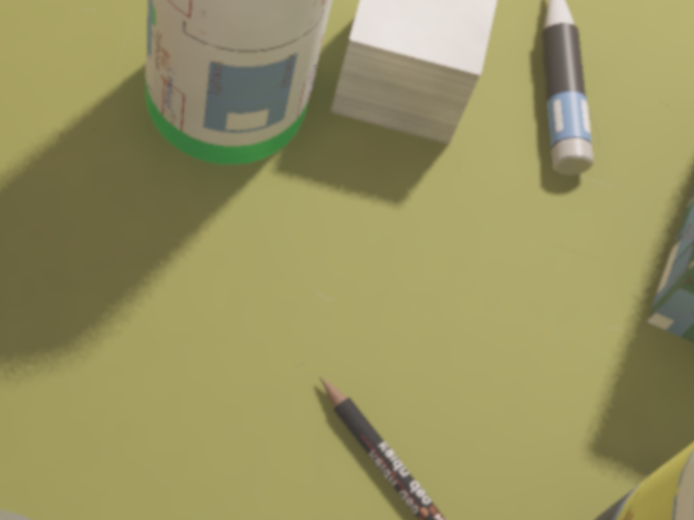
- What's the depth to the marker at 565,89 (cm)? Format: JSON
- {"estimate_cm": 53.5}
- Estimate how far from the lens the cube at 416,41 is. In cm, please. Format: JSON
- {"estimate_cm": 49.0}
- Determine whether the pen at 399,478 is located at a distance greater than 30 cm from the camera. Format: JSON
- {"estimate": true}
- Tell me the distance from the camera to point 372,440. In cm, please. Format: JSON
- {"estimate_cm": 46.4}
